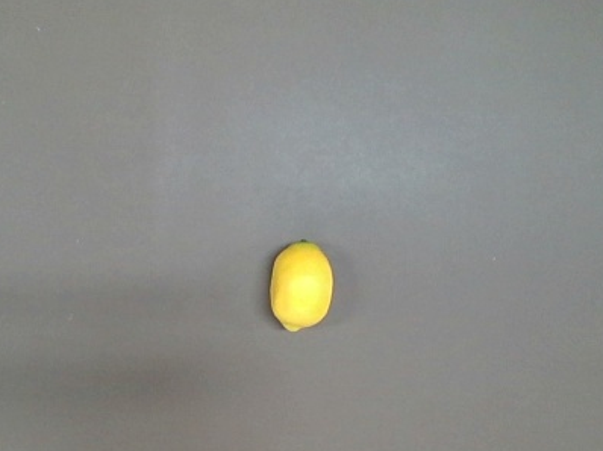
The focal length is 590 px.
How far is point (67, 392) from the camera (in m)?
0.64
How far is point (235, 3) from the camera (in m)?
0.57
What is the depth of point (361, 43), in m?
0.58
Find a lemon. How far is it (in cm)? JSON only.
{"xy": [302, 283], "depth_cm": 56.0}
